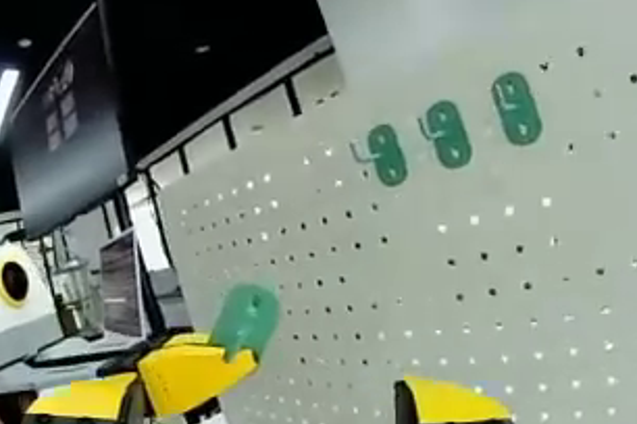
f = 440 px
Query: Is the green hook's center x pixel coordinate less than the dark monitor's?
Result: no
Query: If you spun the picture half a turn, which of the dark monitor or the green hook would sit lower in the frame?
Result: the dark monitor
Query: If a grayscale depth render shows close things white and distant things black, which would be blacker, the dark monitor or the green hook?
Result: the dark monitor
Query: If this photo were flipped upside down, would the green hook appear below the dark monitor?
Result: no
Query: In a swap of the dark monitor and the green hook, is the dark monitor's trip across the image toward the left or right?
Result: right
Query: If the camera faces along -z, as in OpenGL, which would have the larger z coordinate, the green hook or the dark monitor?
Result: the green hook
